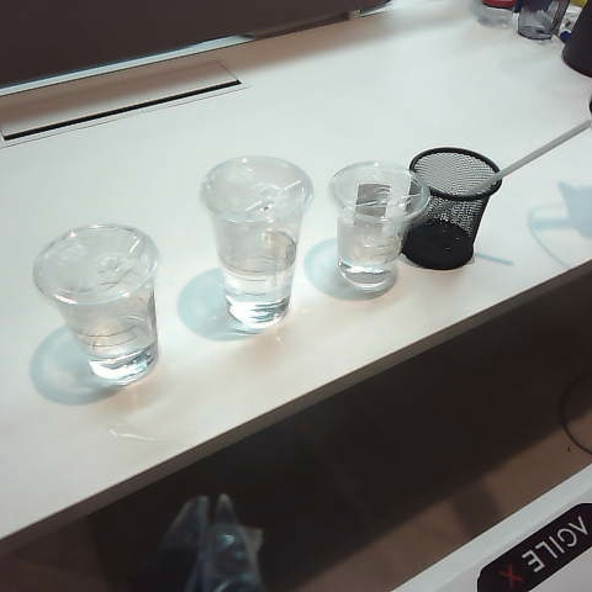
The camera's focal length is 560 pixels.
- What's the range from the camera to the small cup at (95, 271) (centimetres)?
- 43.7 cm
- To pick up the small cup at (95, 271), how wide is it across (centimetres)?
- 8.3 cm
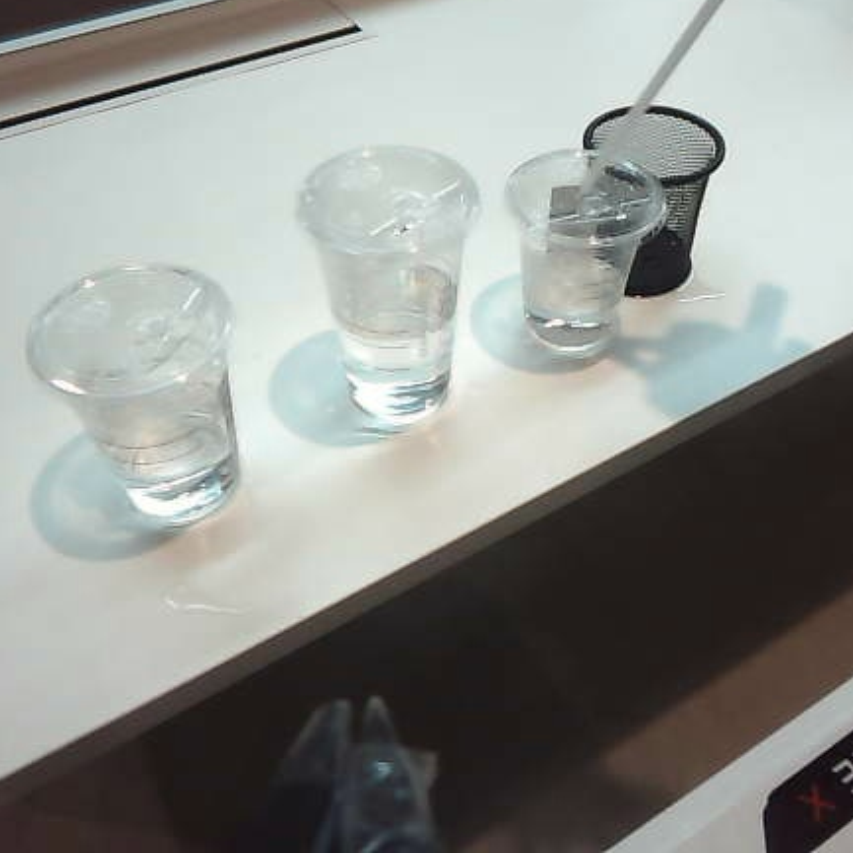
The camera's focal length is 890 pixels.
- What's the range from the camera to the small cup at (131, 341) (centimetres)?
- 42.9 cm
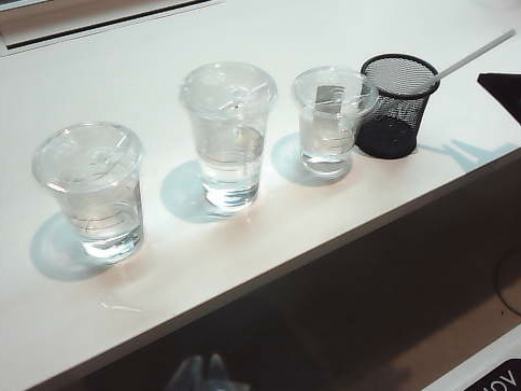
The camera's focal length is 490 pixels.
- What's the range from the camera to the small cup at (86, 164) (centimetres)?
- 43.6 cm
